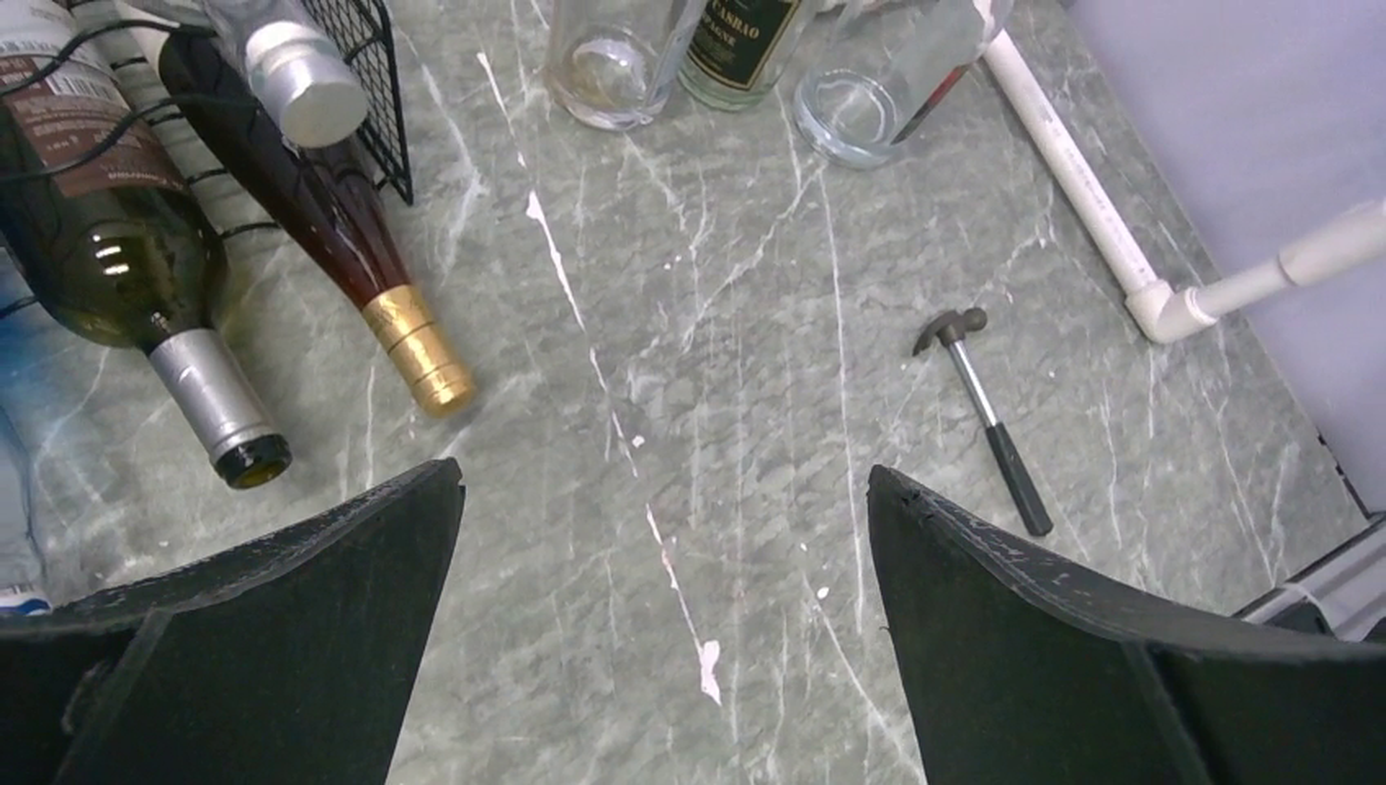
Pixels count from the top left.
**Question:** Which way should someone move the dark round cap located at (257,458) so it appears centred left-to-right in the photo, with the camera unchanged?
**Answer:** right

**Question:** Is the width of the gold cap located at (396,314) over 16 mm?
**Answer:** yep

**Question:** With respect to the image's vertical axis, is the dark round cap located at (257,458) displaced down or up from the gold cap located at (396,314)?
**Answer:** down

